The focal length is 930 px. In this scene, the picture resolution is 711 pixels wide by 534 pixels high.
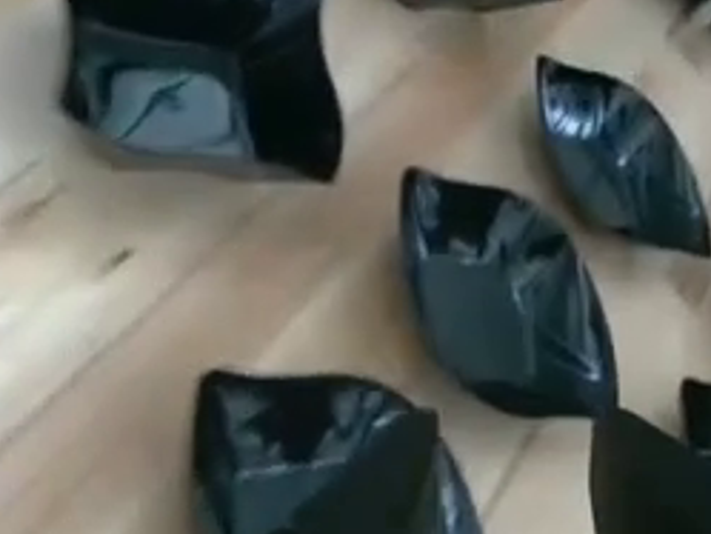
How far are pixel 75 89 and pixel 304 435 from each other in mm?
115

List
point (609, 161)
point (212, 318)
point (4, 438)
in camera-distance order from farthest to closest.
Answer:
point (609, 161)
point (212, 318)
point (4, 438)

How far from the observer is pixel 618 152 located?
0.390 meters

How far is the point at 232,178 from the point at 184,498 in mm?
102

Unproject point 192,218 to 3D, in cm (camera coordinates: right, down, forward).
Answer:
(-5.0, -1.5, 29.8)

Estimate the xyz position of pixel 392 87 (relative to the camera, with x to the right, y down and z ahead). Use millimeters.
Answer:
(16, -72, 375)

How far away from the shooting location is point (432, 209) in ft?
1.054

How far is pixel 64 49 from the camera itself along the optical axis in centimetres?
30.5

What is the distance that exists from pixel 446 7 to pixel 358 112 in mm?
85

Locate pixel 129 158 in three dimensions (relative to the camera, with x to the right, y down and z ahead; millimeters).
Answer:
(-66, -32, 283)

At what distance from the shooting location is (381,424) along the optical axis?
0.267m

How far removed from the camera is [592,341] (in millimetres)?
325

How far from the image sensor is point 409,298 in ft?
1.067

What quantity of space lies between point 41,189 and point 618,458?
0.737ft

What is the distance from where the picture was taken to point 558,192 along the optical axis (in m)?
0.393

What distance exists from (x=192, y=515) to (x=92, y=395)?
4.2 cm

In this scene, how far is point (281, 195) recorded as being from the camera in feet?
1.050

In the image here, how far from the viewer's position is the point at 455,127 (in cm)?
38.3

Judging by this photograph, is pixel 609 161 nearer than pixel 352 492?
No

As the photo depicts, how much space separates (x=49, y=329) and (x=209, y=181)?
7.6 centimetres

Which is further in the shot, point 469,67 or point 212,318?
point 469,67

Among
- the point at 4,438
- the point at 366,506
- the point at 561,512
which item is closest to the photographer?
the point at 366,506

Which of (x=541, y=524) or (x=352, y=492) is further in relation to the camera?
(x=541, y=524)
